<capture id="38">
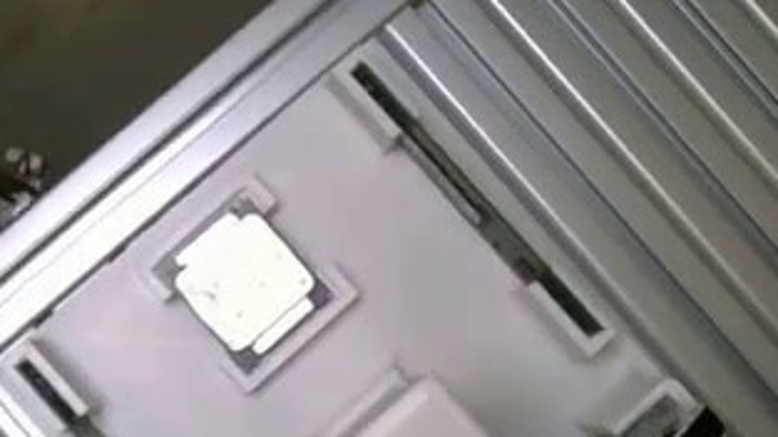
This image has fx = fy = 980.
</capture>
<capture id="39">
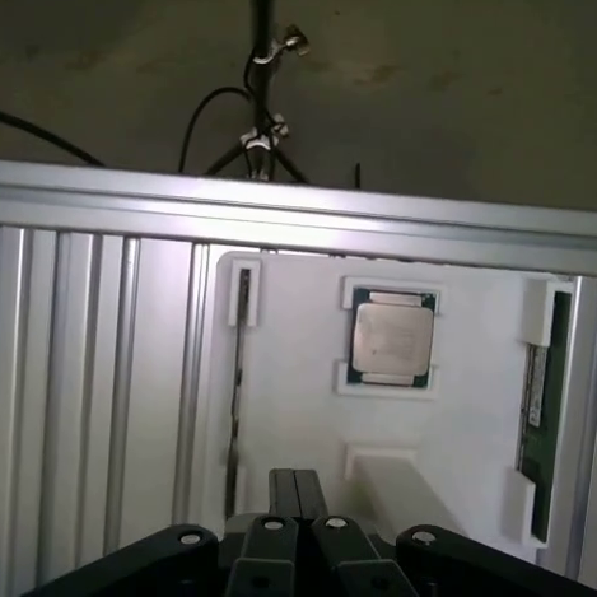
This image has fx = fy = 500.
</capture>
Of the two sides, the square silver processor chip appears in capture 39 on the right.
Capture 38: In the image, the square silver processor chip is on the left.
